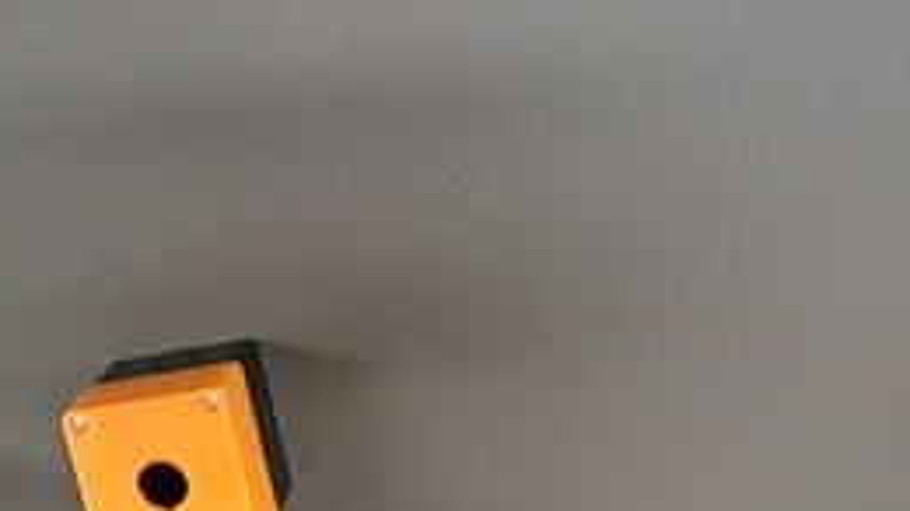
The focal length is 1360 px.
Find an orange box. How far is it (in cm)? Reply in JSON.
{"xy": [169, 442], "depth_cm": 57.1}
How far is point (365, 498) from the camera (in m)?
0.64
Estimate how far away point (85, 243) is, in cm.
62.0
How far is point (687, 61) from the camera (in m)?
0.59
